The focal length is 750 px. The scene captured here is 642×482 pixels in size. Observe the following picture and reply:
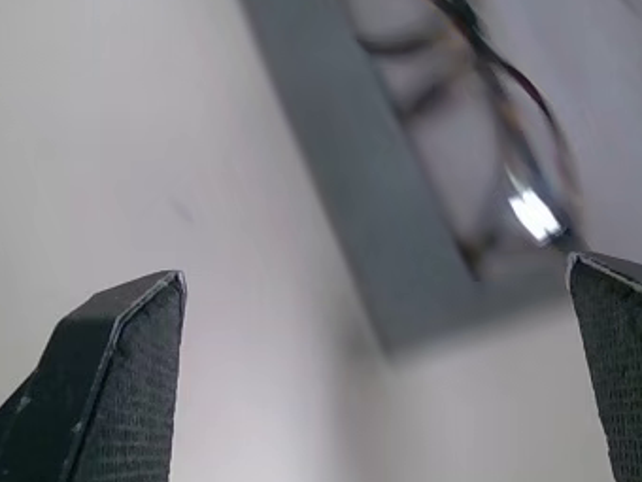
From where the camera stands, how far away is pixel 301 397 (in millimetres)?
172

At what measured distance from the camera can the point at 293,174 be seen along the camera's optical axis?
20.4 centimetres

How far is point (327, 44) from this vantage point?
0.631ft

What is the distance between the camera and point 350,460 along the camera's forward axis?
0.543 ft

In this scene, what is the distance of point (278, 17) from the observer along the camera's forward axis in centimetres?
20.1

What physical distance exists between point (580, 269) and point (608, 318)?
0.012 m

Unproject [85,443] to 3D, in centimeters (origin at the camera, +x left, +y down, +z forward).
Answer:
(2.0, 1.7, 6.3)

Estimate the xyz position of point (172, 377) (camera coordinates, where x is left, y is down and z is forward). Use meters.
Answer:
(0.019, 0.017, 0.092)

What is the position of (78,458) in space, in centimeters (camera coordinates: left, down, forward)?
(2.1, 1.8, 6.2)

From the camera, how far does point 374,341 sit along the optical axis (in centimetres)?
18.2

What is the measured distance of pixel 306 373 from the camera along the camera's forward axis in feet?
0.575

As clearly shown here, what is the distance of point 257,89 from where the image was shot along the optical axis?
0.217m

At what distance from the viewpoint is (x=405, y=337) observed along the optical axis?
0.177m
